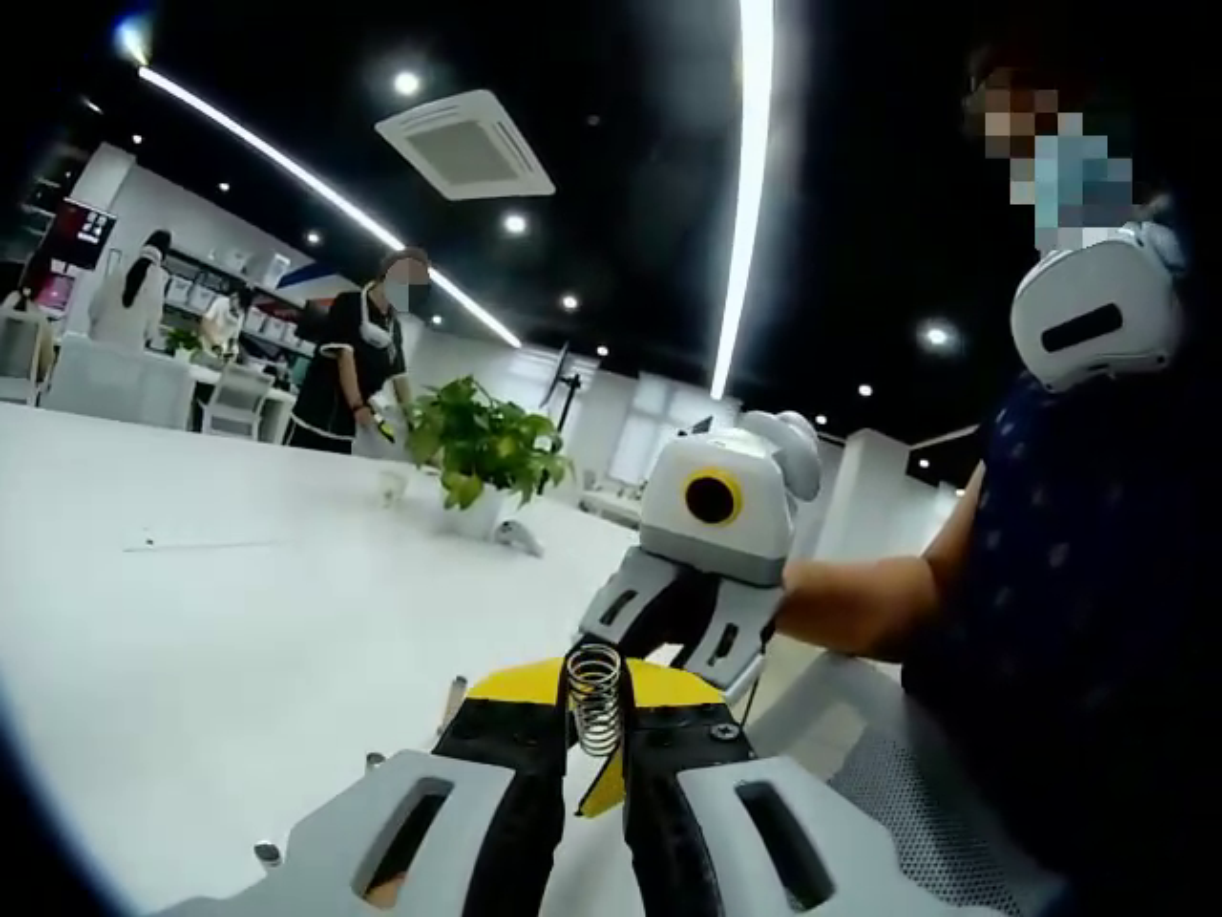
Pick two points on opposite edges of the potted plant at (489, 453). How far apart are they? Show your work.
Actual size ≈ 27.6 cm
Opposite edges: (449, 382), (511, 492)
Size in the image = sqrt((511 - 449)^2 + (492 - 382)^2) = 126 px
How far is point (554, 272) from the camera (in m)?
3.619
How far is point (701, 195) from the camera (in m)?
2.098
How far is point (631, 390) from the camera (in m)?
5.391
